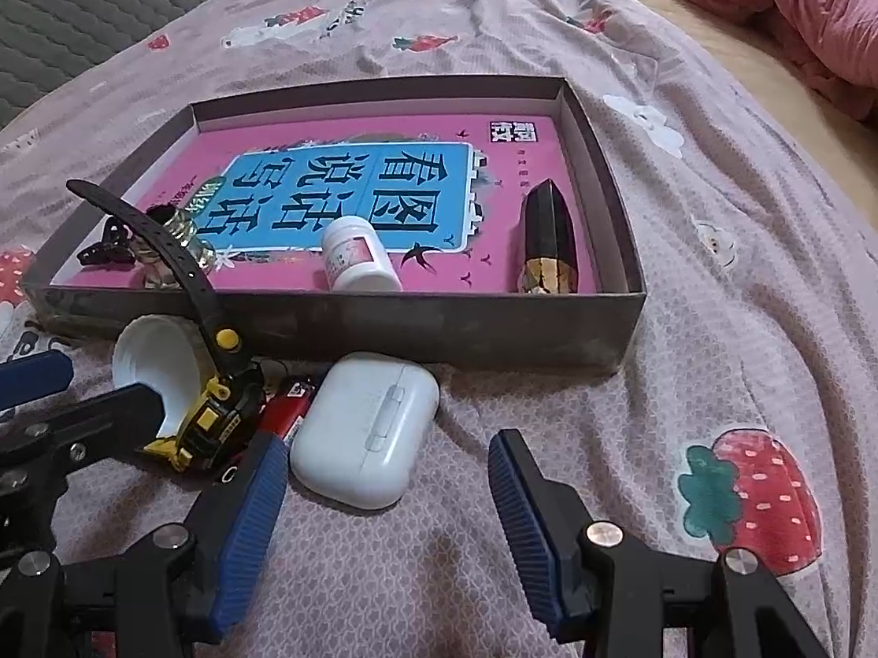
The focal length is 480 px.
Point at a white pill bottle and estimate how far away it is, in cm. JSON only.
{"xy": [357, 259], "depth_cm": 18.4}
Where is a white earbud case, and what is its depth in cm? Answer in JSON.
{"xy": [368, 430], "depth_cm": 16.2}
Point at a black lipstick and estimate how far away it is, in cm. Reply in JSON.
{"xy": [547, 239], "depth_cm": 18.8}
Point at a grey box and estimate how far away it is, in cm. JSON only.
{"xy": [624, 255], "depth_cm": 17.7}
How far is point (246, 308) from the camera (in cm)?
18.1
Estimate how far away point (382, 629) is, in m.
0.12
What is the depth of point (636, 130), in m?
0.28
